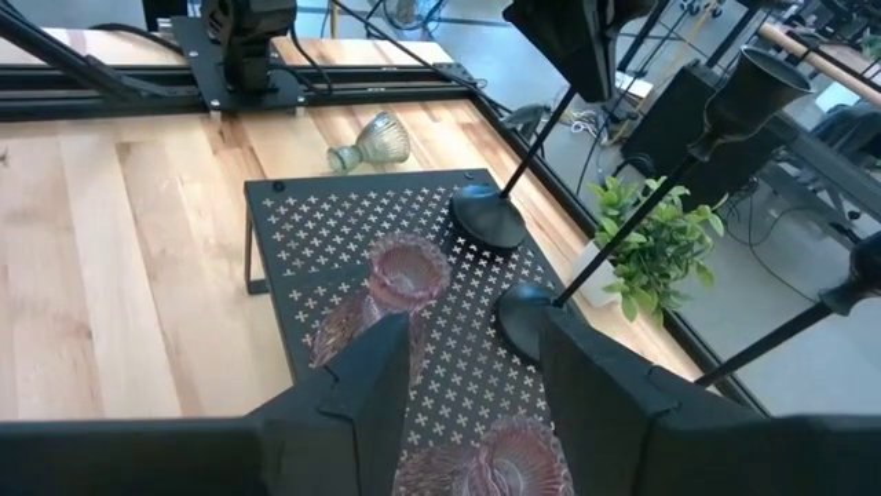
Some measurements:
the black candle holder at pixel (766, 83) L/R of the fingertips:
right
tool tip to the black candle holder at pixel (766, 83) along axis:
8.9 cm
in-hand camera vertical offset from the gripper axis to the black candle holder at pixel (766, 83):
up by 5.6 cm
